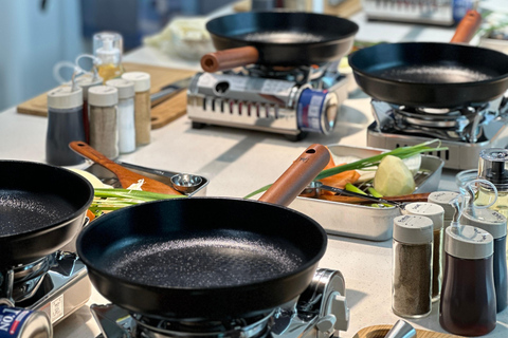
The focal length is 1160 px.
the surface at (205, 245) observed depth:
1289mm
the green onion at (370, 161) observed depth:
1653mm
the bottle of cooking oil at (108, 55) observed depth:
1940mm
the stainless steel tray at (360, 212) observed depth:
1551mm
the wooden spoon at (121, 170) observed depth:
1654mm
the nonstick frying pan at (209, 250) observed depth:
1280mm
